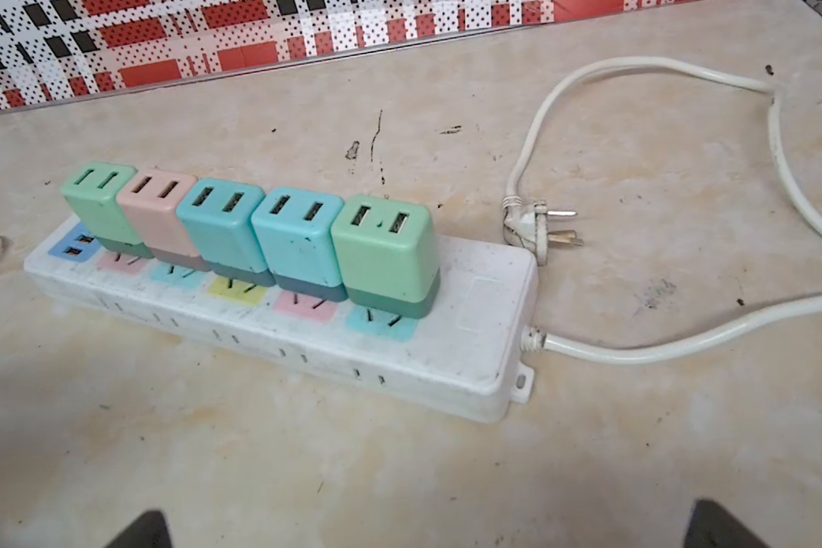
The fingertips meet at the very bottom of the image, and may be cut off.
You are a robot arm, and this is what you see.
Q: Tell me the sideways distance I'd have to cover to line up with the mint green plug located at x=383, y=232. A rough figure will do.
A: left 16 mm
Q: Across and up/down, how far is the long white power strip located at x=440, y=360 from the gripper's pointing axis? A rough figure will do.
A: right 9 mm; down 57 mm
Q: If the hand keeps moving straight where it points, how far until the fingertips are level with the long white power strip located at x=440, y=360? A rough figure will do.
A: about 121 mm
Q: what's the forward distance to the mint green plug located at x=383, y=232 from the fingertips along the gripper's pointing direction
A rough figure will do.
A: about 137 mm
